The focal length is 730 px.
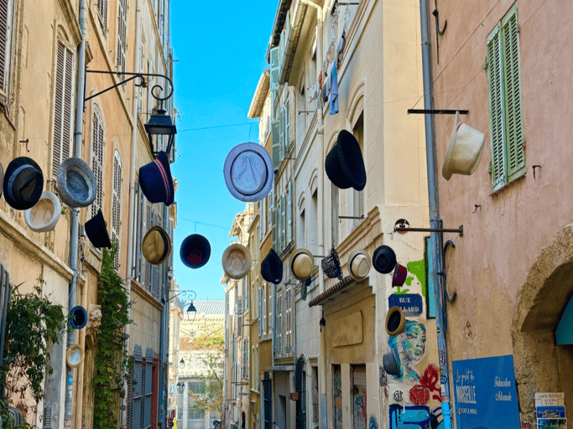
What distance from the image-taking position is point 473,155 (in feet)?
18.2

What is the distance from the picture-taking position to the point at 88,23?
11409 millimetres

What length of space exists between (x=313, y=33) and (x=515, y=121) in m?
11.9

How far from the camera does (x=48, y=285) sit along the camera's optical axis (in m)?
8.87

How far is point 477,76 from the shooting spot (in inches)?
272

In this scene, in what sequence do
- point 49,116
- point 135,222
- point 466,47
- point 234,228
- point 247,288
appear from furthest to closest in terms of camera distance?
point 234,228
point 247,288
point 135,222
point 49,116
point 466,47

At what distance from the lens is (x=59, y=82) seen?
9523 mm

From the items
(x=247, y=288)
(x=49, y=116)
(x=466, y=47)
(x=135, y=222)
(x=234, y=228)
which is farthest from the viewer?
(x=234, y=228)

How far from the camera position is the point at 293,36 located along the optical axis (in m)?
18.0

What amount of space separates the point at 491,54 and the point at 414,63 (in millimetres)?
3991

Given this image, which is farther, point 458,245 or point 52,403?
point 52,403

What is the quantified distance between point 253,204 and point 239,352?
401 inches

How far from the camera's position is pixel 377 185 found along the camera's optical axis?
10587mm

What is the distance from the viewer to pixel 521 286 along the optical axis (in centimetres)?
594

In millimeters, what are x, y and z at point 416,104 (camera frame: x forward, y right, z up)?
(10320, 1851, 1570)

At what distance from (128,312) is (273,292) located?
394 inches

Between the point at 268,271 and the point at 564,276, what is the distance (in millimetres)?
10333

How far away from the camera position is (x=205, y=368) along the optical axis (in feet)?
217

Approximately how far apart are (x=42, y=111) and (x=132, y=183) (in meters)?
7.83

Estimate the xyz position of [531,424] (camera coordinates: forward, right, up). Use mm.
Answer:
(5802, 1966, -1686)

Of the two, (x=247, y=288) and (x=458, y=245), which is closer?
(x=458, y=245)

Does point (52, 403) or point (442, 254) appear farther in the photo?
point (52, 403)

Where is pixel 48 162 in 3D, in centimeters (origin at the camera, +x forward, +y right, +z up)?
(887, -289, 64)
